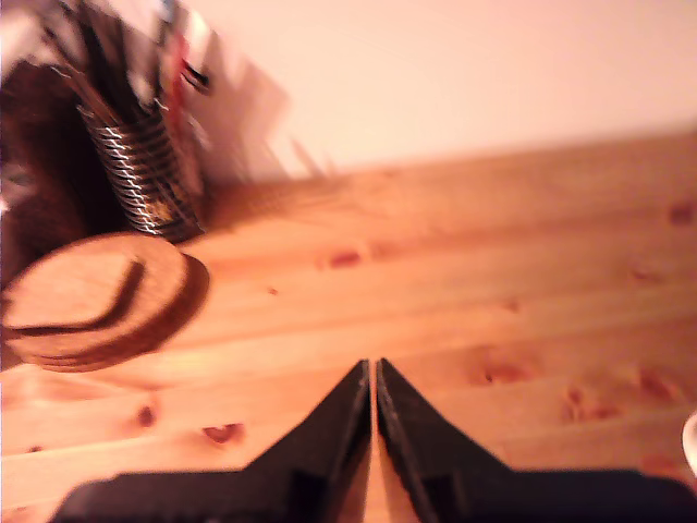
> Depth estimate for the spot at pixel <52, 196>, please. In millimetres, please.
Roughly 536 millimetres
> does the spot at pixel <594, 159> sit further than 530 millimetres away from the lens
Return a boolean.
True
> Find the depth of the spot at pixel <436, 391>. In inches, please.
Roughly 17 inches
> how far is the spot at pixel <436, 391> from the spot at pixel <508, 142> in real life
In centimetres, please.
Roughly 45 centimetres
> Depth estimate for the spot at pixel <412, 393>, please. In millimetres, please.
Roughly 106 millimetres
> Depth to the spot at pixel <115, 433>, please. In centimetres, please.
Roughly 41 centimetres
